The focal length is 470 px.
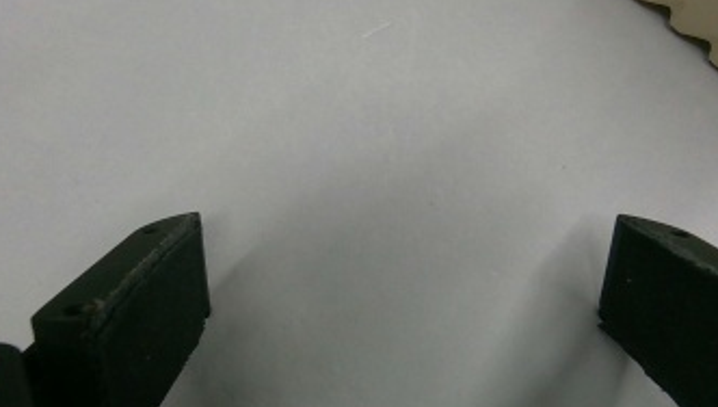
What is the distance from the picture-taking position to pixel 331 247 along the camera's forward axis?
11.3 centimetres

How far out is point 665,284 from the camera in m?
0.076

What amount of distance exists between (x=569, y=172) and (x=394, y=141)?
0.046 m

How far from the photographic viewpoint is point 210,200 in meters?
0.118

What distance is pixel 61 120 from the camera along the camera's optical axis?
130 mm

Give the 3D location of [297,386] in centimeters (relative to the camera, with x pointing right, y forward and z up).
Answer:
(-1.3, 9.9, -3.9)

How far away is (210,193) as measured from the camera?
0.119 m

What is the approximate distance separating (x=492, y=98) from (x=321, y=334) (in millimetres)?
79

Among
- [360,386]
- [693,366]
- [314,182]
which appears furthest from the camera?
[314,182]

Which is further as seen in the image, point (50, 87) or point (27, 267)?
point (50, 87)

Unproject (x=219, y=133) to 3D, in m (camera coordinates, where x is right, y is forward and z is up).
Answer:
(-0.038, 0.127, 0.019)

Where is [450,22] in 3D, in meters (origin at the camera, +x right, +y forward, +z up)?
(0.028, 0.144, 0.056)

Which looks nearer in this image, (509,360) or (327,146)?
(509,360)

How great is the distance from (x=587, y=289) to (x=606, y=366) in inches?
0.68

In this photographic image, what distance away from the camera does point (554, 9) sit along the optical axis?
14.6cm

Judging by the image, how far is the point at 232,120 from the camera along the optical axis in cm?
12.9

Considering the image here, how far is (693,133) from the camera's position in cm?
12.5

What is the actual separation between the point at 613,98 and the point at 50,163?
0.154 metres

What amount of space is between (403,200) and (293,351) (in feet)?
0.146

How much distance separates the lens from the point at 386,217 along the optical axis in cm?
11.6

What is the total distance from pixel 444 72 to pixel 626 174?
56 millimetres

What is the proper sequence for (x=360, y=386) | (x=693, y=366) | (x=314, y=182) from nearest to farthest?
1. (x=693, y=366)
2. (x=360, y=386)
3. (x=314, y=182)

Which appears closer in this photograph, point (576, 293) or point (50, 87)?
point (576, 293)
